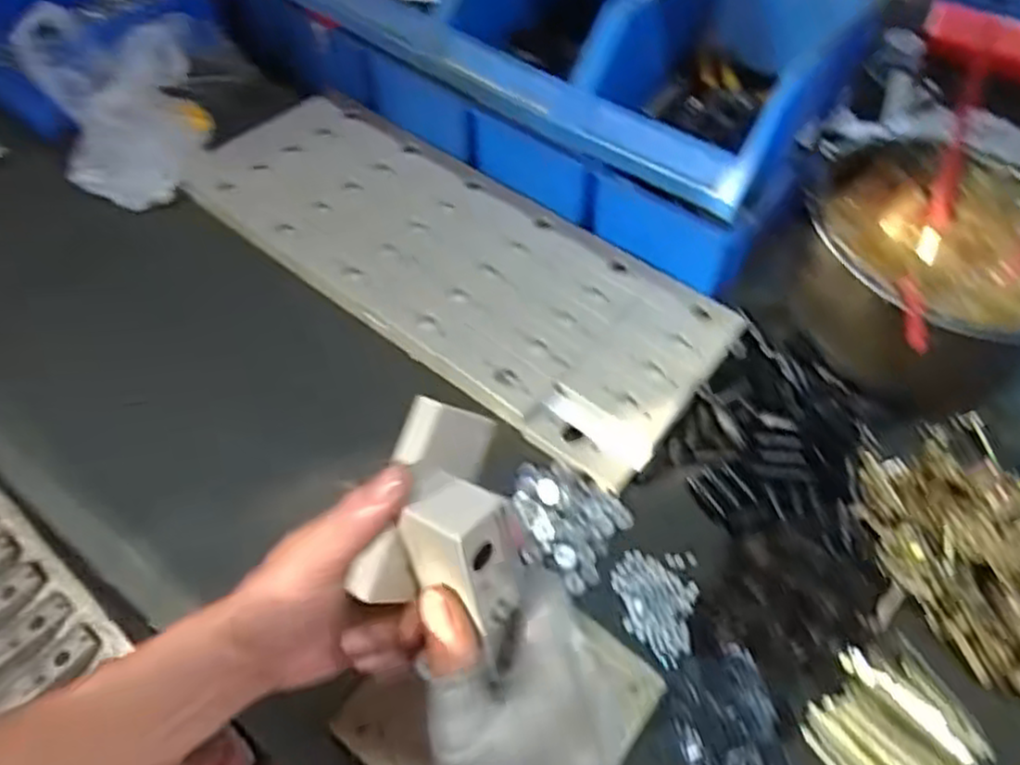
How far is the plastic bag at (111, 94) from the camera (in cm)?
72.3
